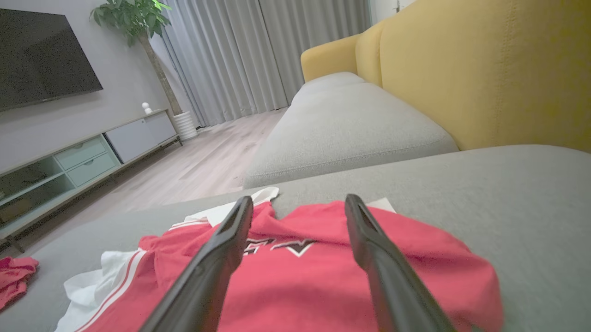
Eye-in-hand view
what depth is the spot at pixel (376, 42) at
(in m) 1.35 metres
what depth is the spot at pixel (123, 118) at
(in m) 2.52 metres
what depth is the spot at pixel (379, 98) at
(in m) 0.88 metres
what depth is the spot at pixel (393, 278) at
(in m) 0.07 metres
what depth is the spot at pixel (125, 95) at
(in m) 2.60 metres
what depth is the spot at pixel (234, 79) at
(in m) 3.48 metres
